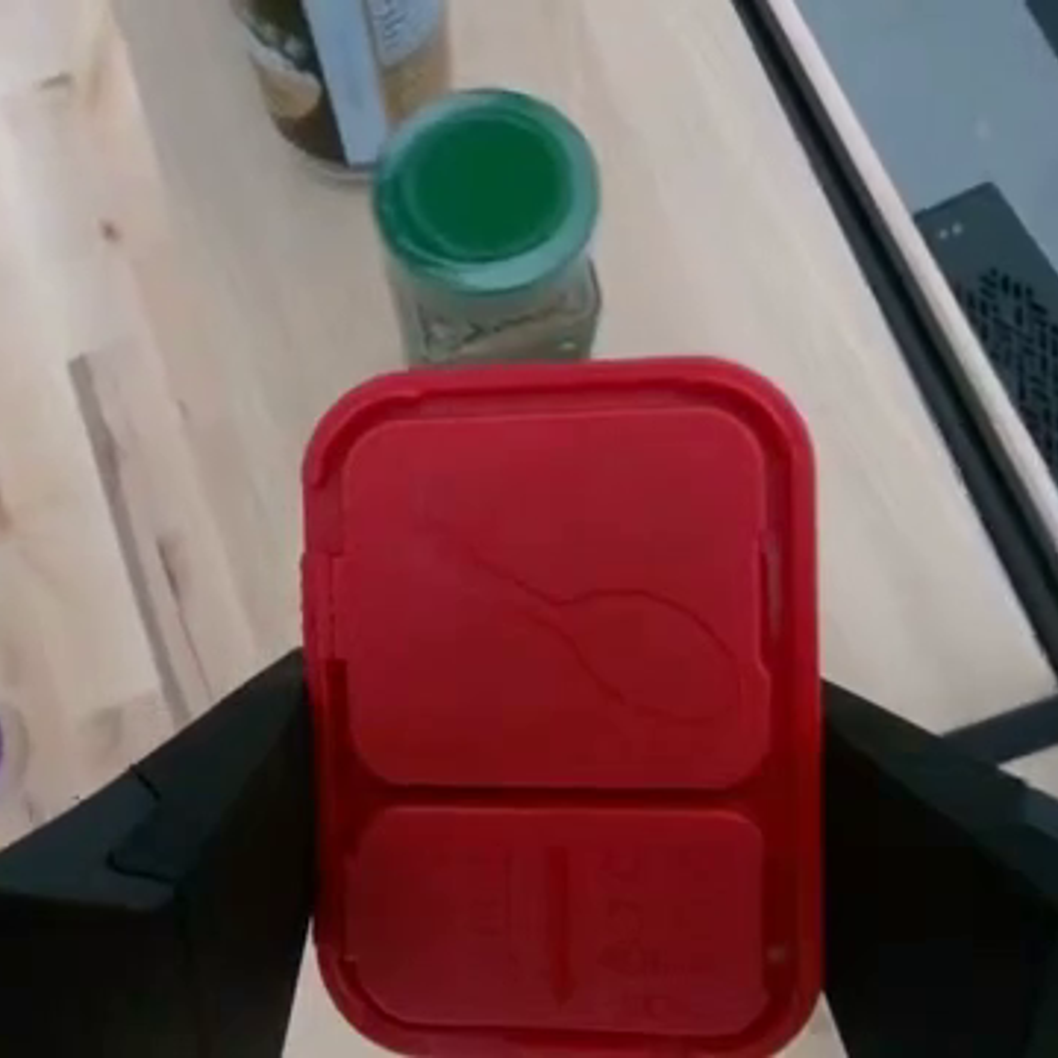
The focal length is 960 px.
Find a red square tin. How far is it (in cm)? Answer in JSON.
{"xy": [559, 692], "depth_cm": 8.5}
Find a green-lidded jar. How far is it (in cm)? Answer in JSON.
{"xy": [489, 216], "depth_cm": 18.2}
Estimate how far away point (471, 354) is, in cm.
20.4
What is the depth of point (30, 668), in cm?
42.5
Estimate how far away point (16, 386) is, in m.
0.46
